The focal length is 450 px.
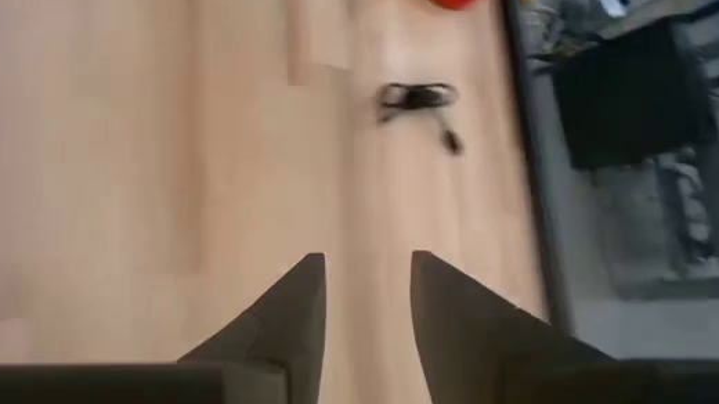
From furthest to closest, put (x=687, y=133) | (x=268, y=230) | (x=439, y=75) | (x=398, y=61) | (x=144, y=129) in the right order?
1. (x=687, y=133)
2. (x=439, y=75)
3. (x=398, y=61)
4. (x=268, y=230)
5. (x=144, y=129)

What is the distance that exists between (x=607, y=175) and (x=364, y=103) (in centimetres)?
272.5

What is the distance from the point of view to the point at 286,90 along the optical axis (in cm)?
34.0

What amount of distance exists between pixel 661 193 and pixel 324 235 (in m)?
2.846

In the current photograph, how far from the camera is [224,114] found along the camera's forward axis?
11.93 inches

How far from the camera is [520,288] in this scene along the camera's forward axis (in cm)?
48.6

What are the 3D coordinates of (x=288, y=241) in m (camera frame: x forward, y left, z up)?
(0.317, 0.051, -0.028)

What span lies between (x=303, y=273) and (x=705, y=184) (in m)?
2.683

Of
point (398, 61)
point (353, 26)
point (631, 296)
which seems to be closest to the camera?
point (353, 26)

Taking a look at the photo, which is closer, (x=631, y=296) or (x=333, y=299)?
(x=333, y=299)

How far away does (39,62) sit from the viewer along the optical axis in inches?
9.26

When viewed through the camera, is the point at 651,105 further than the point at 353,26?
Yes

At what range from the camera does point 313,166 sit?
34.3 cm

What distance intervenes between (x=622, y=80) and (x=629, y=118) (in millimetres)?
186

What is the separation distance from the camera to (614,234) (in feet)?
8.574

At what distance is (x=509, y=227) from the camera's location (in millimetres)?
494

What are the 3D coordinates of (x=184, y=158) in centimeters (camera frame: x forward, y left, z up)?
(27.9, 11.2, 2.8)

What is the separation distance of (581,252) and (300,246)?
2.351 m

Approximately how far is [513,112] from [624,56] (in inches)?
82.94

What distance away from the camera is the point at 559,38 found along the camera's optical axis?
2.539 metres

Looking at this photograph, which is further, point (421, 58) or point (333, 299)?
point (421, 58)

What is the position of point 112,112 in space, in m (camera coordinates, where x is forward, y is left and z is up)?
(0.256, 0.148, 0.053)

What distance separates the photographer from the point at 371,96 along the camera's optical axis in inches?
15.64
